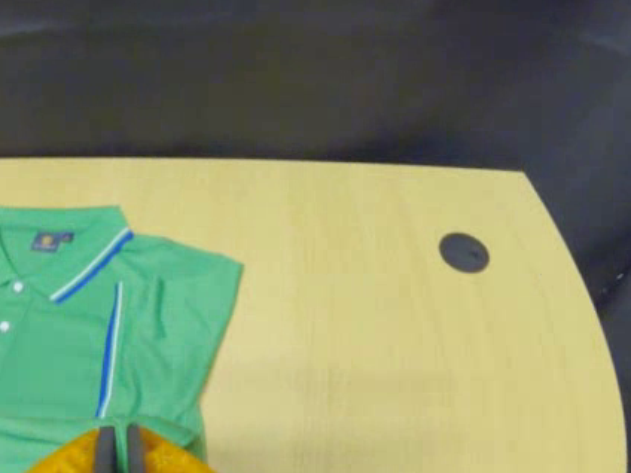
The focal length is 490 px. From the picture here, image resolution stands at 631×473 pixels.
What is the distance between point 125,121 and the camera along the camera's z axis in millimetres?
500

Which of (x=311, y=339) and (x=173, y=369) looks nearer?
(x=173, y=369)

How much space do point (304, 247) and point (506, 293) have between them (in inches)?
8.39

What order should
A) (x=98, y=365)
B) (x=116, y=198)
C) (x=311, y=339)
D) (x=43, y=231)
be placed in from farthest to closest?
(x=116, y=198) → (x=43, y=231) → (x=311, y=339) → (x=98, y=365)

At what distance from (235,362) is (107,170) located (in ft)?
1.040

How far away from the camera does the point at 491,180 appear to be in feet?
1.927

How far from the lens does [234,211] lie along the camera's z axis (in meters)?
0.490

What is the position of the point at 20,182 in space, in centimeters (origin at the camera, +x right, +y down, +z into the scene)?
(-34.4, -7.5, 48.0)

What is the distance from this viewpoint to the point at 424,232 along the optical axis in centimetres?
49.9

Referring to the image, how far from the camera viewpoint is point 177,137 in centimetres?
52.6

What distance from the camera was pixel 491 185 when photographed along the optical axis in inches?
22.85

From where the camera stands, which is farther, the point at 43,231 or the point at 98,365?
the point at 43,231

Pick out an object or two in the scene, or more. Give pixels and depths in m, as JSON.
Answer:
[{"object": "collar", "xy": [51, 241], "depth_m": 0.411}, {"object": "shirt", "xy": [39, 319], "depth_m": 0.348}]

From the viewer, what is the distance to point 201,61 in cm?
45.3

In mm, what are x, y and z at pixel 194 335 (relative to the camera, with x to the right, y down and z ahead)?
(-93, 90, 365)

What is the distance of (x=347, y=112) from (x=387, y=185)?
0.340 feet

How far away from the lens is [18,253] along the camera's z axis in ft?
1.290

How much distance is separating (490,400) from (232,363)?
217 millimetres
